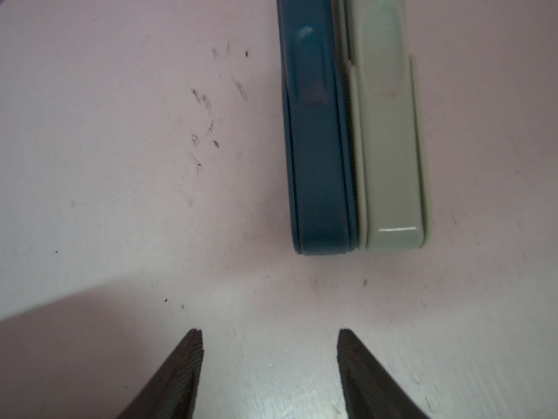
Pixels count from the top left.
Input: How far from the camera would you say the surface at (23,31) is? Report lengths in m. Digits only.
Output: 0.177
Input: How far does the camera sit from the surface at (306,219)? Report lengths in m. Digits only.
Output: 0.100
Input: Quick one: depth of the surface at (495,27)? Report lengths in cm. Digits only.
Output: 11.8
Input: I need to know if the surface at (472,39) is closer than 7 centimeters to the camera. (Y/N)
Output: N
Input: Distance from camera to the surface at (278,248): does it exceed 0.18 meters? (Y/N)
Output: N
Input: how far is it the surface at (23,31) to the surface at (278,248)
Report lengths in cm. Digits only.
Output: 25.8
